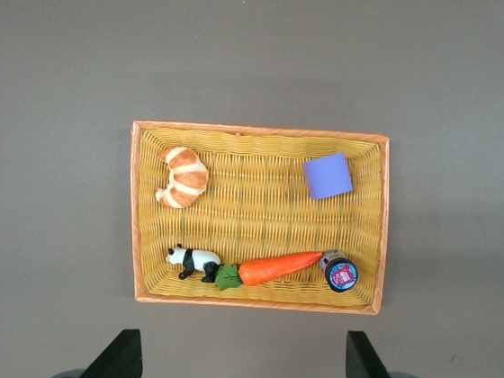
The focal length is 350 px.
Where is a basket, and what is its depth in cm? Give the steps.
Location: (256, 211)
Opposite edges: (131, 210), (387, 224)
Span in the image = √((387 − 131)² + (224 − 210)²) = 256 px
True span ≈ 39.8 cm
Distance = focal length × true span ÷ span in the image = 350 × 39.8 ÷ 256 = 54.4 cm
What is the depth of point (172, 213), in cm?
59.9
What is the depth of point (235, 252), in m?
0.607
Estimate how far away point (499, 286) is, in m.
0.619
